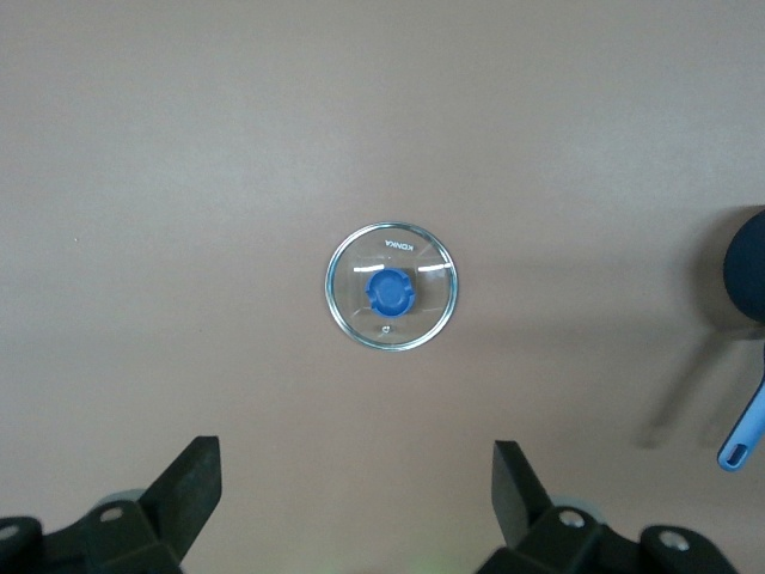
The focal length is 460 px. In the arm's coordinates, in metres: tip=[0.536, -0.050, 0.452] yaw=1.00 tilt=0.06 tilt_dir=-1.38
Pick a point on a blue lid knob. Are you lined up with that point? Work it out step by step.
Blue lid knob: pixel (389, 289)
Going straight down, the gripper lands at: (391, 301)
Offset right in the picture ≈ -0.004 m
Offset up in the picture ≈ 0.013 m
Picture right, in the arm's axes = (cos(yaw), sin(yaw)) = (cos(1.00), sin(1.00)) = (0.540, 0.841)
Picture up, in the arm's axes = (-sin(yaw), cos(yaw)) = (-0.841, 0.540)
Move = offset right * picture right + offset up * picture up = -0.004 * (0.540, 0.841) + 0.013 * (-0.841, 0.540) = (-0.013, 0.004) m
New position = tip + move = (0.536, -0.050) + (-0.013, 0.004) = (0.523, -0.046) m
Length of the move = sqrt((-0.013)^2 + 0.004^2) = 0.014 m
Lined up (within 0.02 m)? 0.014 < 0.02, so yes
